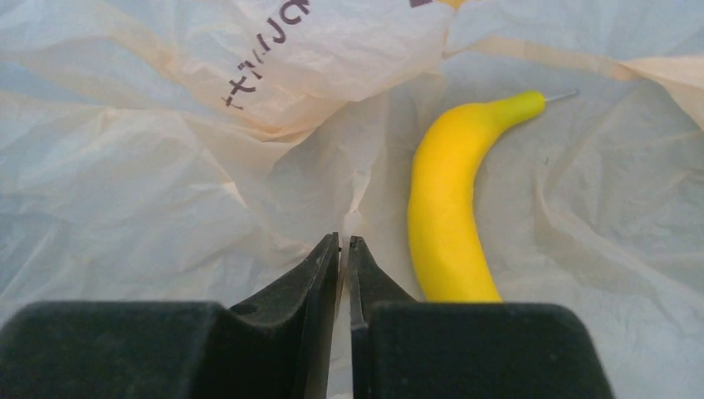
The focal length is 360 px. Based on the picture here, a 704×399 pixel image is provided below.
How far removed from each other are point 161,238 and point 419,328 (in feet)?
0.715

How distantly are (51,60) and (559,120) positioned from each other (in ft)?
1.069

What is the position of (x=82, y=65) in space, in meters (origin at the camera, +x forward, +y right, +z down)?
(0.232, -0.180, -0.086)

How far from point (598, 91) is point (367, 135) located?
14.2cm

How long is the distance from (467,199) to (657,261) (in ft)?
0.345

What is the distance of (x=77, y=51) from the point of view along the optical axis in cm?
23.1

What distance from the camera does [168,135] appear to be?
21.2 cm

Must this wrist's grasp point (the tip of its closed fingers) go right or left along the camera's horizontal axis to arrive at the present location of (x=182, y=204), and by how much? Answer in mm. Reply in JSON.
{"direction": "left", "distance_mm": 98}

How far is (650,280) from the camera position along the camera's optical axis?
0.607 ft

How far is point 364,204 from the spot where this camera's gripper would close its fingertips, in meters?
0.063

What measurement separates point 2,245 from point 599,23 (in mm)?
392

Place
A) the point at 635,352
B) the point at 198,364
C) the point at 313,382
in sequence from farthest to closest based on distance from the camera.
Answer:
the point at 635,352 → the point at 313,382 → the point at 198,364

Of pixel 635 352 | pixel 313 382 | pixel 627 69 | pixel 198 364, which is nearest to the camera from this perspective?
pixel 198 364

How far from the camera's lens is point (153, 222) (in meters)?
0.214

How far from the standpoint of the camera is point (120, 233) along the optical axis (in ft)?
0.715

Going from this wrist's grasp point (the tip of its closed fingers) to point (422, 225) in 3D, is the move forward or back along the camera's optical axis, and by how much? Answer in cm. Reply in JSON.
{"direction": "forward", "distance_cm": 3.3}

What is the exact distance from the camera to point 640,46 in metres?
0.212

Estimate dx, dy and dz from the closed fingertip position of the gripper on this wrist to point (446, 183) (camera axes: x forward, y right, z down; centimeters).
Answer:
(3.6, 5.1, -2.6)

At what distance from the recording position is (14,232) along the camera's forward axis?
0.736 ft

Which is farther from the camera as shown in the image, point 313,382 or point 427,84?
point 427,84

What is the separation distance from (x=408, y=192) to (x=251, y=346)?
0.575 feet

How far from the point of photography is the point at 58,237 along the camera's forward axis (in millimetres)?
225

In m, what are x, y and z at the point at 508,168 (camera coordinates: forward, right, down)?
(0.209, 0.087, -0.017)

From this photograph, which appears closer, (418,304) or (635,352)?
(418,304)

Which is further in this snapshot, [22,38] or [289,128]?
[22,38]

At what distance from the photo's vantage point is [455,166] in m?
0.189

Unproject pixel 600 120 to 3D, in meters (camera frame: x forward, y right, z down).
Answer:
(0.210, 0.143, -0.045)
